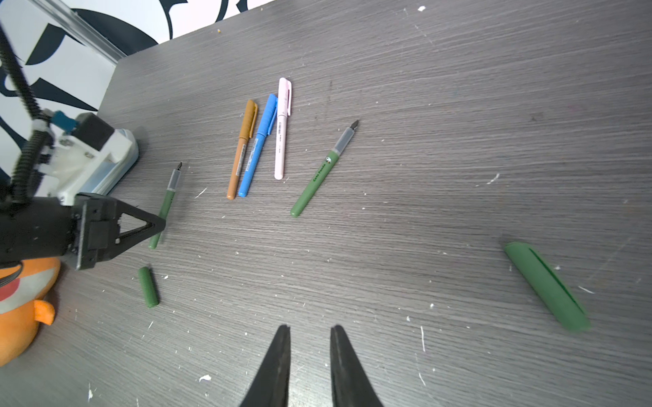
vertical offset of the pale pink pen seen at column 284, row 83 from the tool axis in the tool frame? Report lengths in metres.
0.087 metres up.

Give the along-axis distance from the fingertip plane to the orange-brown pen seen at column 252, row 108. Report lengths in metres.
~0.290 metres.

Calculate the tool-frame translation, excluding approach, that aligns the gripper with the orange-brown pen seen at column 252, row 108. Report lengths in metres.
0.092 metres to the left, then 0.058 metres up.

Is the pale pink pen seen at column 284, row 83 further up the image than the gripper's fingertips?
Yes.

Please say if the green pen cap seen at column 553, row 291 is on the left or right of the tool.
Right.

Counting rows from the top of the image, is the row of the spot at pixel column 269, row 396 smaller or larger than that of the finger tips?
Larger.

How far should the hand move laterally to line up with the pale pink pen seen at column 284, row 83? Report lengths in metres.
0.044 metres to the left.

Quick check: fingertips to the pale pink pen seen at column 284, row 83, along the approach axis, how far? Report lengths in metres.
~0.287 metres.

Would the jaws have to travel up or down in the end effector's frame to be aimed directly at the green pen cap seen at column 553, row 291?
Down.

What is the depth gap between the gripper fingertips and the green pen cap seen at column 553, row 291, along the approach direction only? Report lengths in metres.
~0.050 metres.

